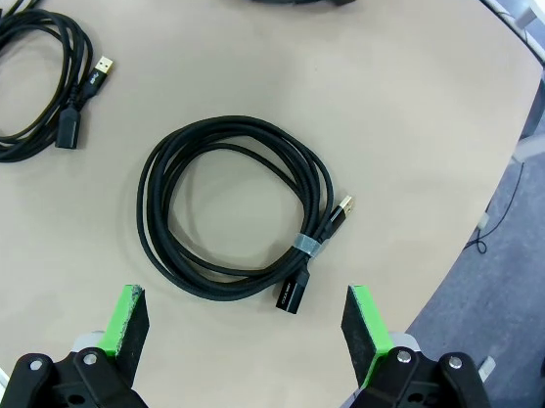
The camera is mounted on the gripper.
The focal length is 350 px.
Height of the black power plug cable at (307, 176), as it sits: 2.2 cm
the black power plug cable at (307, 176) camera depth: 24.3 cm
